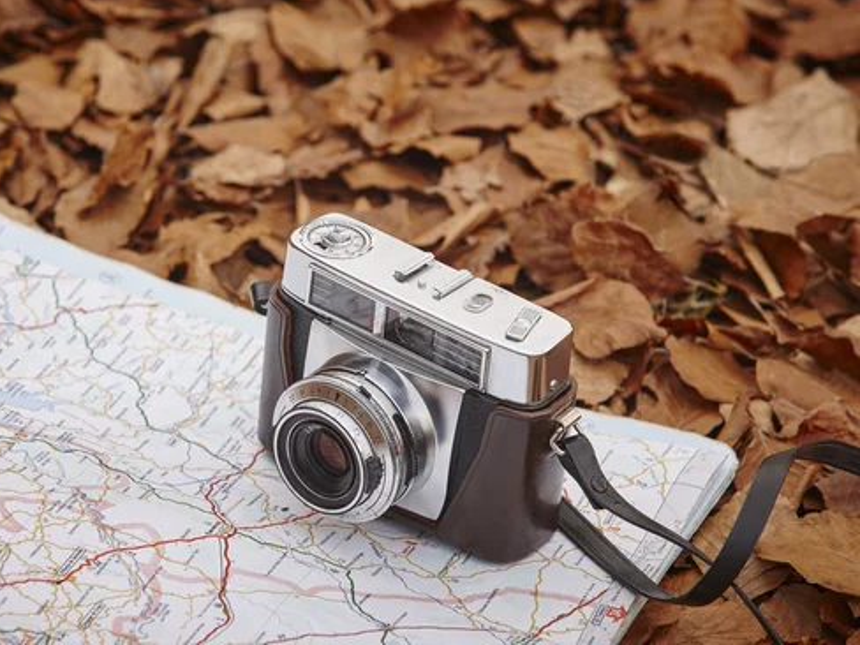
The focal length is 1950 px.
What width must the gripper clear to close on the metal lens rim at (362, 434)? No need to be exact.
5 centimetres.

Estimate the physical length of the chrome accent on camera at (441, 307) from the picture. No need to be exact.
11 centimetres.

How long is the brown leather casing in actual size? No need to be exact.
13 centimetres.

How much jaw opening does the camera lens at (351, 437) require? No need to be exact.
6 centimetres.

check: width of the vintage film camera at (413, 392) < 10 centimetres?
Nope.

How far apart are the chrome accent on camera at (441, 307) and the vintage film camera at (413, 392) in real space, point to point? No need to be exact.
4 centimetres.

What's the depth to the vintage film camera at (413, 392)? No need to be exact.
71 centimetres.

